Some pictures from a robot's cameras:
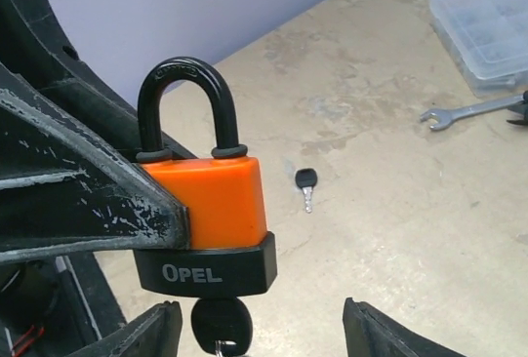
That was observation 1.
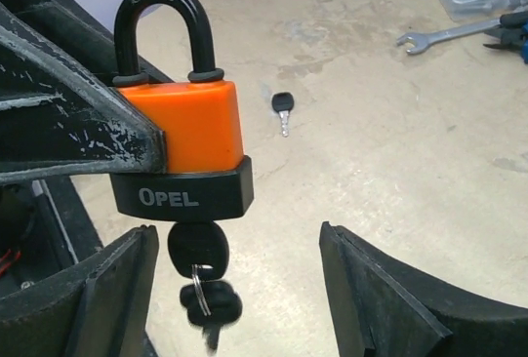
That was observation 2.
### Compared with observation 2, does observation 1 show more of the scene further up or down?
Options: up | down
up

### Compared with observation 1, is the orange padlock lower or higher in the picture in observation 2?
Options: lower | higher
higher

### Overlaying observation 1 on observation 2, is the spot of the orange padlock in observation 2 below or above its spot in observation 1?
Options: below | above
above

